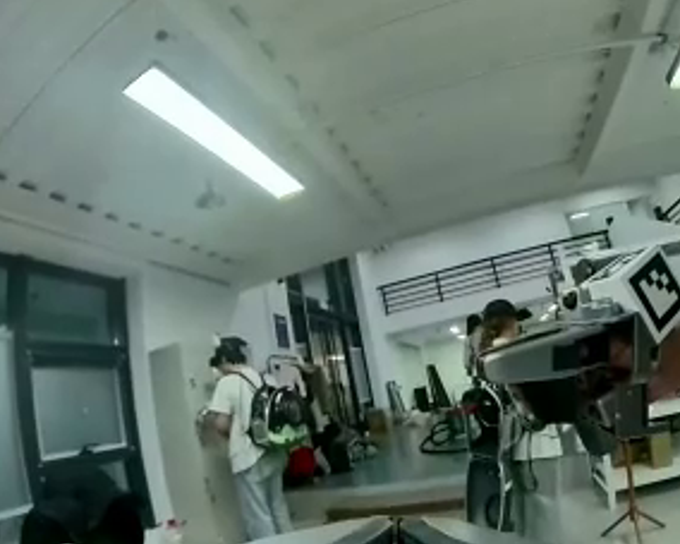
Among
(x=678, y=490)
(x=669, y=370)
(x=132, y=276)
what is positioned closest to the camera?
(x=669, y=370)

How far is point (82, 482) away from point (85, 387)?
187.8cm

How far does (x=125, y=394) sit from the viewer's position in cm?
293.2

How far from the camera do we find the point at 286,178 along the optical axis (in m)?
2.30

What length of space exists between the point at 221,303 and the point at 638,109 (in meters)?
4.45

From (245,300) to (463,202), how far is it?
279.4 centimetres

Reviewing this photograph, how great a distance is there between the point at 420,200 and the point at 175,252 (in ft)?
8.17

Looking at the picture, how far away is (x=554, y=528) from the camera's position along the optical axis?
1476 mm

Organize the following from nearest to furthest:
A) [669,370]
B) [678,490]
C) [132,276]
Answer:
[669,370], [678,490], [132,276]

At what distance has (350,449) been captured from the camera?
468.2 cm

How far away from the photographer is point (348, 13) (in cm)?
167.2

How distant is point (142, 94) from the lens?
1470mm

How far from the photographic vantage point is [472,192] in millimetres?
3446

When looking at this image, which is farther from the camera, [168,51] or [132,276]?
[132,276]

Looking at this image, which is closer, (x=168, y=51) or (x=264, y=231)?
(x=168, y=51)

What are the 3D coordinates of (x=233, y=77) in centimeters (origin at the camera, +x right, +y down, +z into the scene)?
(-59.9, -107.9, 195.8)

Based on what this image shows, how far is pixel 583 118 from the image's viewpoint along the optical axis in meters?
2.51

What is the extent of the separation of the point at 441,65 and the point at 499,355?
2256mm

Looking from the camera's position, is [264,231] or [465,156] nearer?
[465,156]

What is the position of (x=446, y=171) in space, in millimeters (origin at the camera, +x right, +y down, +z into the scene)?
(933, -927, 3185)

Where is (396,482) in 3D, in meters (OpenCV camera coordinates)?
(0.523, 2.091, 3.181)

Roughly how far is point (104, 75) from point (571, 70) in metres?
2.73

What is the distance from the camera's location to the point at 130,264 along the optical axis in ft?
10.33
